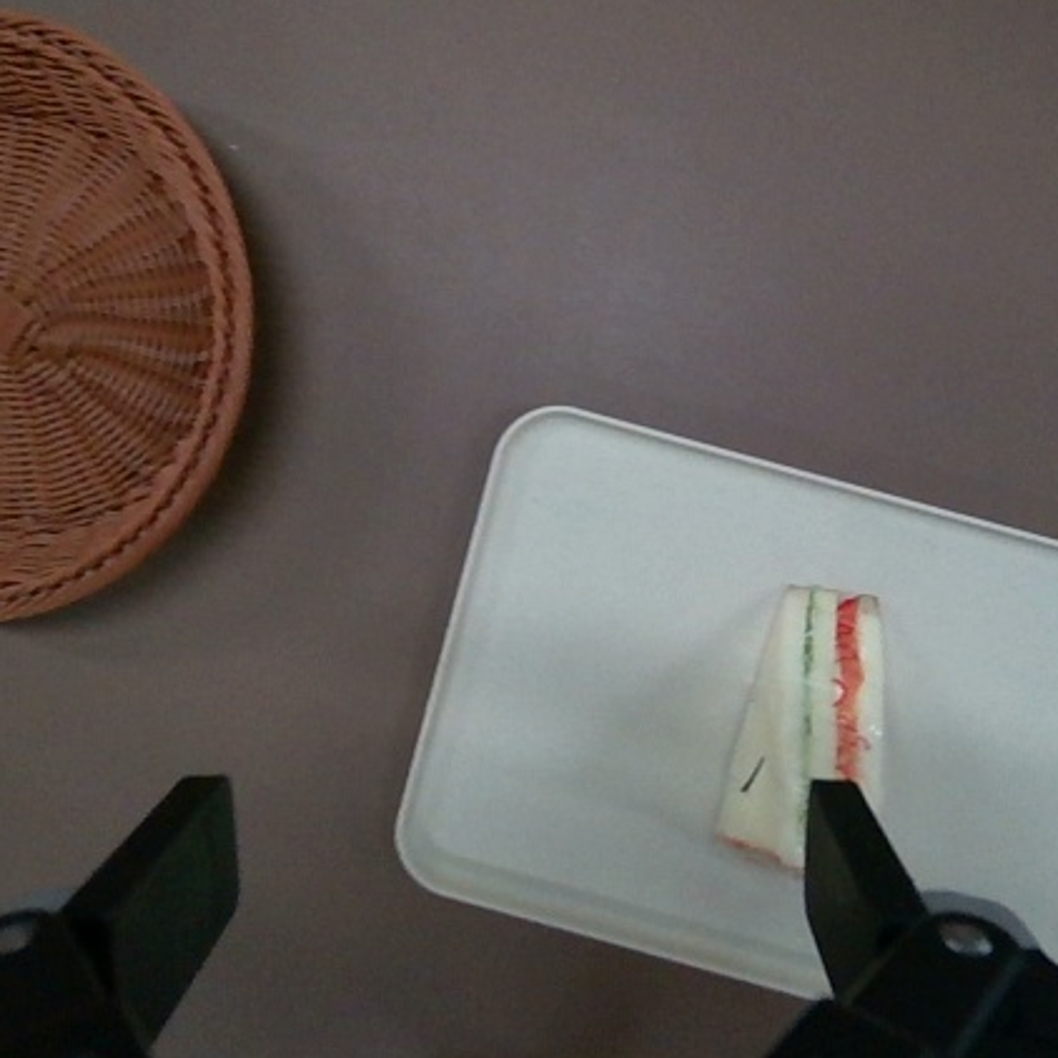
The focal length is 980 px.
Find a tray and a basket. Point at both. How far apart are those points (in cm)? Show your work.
Tray: pixel (635, 552), depth ≈ 50.6 cm
Basket: pixel (23, 309), depth ≈ 50.6 cm
Gap across the image ≈ 34.4 cm
Depth gap = 50.6 − 50.6 = 0.0 cm
Distance = √(gap across the image² + depth gap²) = √(34.4² + 0.0²) = 34.4 cm
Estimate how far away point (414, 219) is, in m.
0.506
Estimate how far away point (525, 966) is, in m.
0.518
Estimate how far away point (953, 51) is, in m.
0.492
